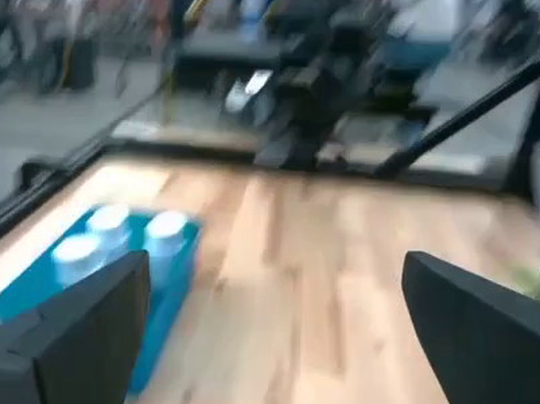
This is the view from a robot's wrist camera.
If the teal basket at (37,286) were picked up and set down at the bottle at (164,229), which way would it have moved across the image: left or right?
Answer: right
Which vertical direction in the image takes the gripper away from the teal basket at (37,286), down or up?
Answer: up
